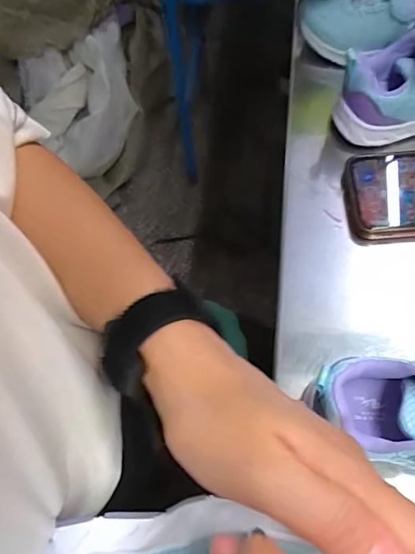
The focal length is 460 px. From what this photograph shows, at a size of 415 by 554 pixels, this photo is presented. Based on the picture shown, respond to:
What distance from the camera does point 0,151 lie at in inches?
10.34

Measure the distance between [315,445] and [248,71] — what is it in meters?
1.435

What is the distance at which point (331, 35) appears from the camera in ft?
1.441

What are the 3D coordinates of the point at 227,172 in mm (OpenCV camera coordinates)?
(73, -304, 1399)

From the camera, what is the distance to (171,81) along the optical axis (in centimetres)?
140.9

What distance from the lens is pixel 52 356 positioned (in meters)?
0.220

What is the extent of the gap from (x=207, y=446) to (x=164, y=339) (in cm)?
5.3

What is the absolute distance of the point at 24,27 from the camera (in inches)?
44.61

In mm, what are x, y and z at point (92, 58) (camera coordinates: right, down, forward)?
(-263, -520, 1195)

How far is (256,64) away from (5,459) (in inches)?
55.52

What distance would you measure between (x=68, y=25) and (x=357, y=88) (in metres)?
1.011

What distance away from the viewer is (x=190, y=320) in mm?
215

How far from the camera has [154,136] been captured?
4.745ft

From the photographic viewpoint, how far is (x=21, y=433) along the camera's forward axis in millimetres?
202

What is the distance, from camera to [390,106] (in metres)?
0.372

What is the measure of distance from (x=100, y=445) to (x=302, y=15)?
0.420 m

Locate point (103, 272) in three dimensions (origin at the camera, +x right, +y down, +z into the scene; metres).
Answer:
(-0.051, -0.001, 0.252)
